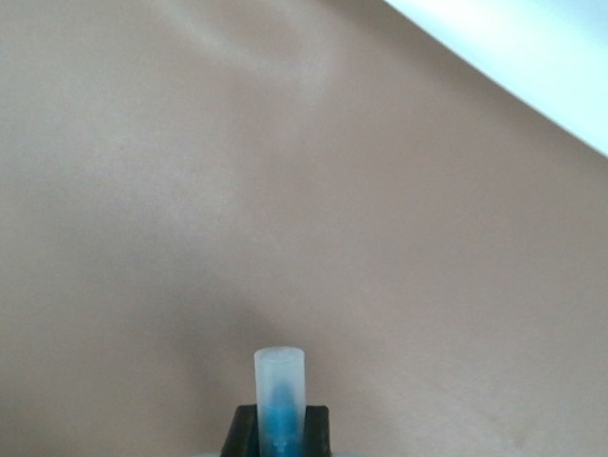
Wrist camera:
**Question:** farther from camera: the point at (x=51, y=278) or the point at (x=571, y=335)?
**Answer:** The point at (x=51, y=278) is the farther one.

**Question:** What distance is the point at (x=434, y=137) from the camera at?
**Answer:** Close to 15.2 in.

**Question:** I'd like to know the distance between the point at (x=209, y=270) and the point at (x=13, y=259).
**Answer:** The distance is about 6.6 in.

